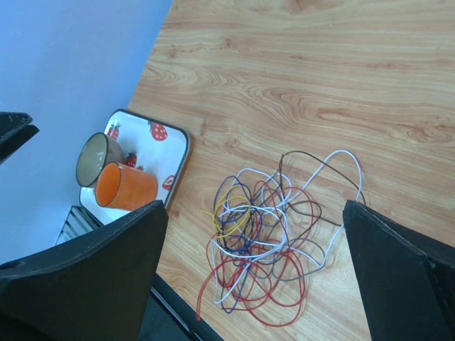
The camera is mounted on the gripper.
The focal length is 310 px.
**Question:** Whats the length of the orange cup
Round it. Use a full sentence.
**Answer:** The object referred to as the orange cup is roughly 5 in long.

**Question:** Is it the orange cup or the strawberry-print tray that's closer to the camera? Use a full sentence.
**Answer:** Measured from the camera, the closer of the orange cup and the strawberry-print tray is the orange cup.

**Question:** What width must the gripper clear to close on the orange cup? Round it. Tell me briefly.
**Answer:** The estimated width of the orange cup is 3 in.

